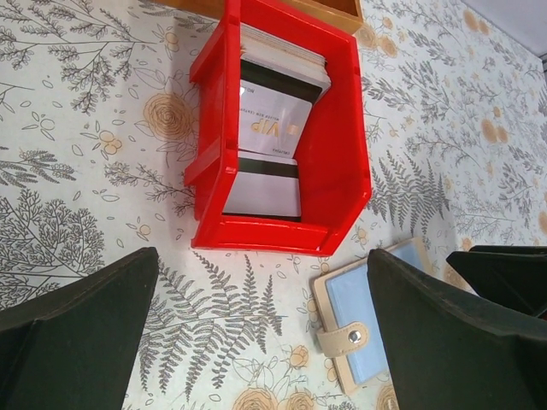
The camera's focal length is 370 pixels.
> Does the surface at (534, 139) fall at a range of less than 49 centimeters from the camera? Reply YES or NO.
NO
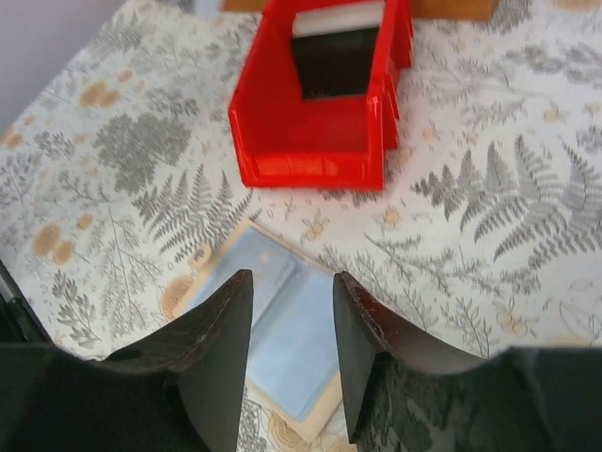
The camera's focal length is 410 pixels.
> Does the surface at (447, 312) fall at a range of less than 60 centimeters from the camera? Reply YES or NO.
YES
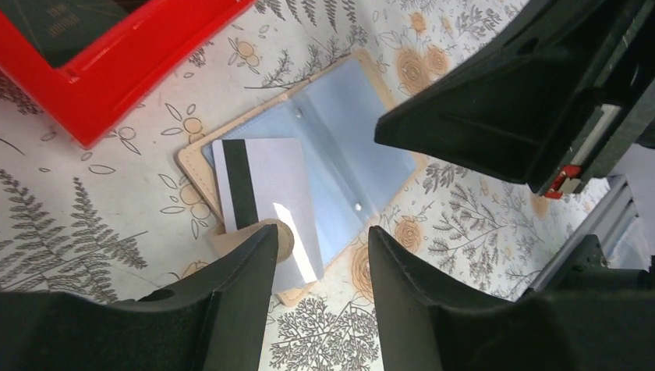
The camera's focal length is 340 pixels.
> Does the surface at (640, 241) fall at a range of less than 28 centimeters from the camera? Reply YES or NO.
NO
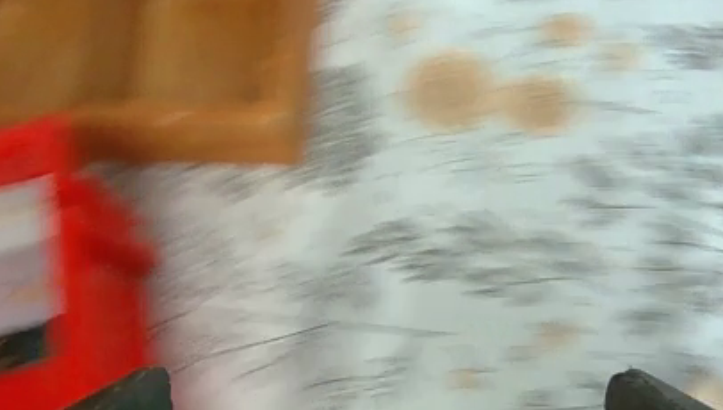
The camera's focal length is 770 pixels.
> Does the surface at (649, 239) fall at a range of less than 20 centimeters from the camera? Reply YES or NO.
NO
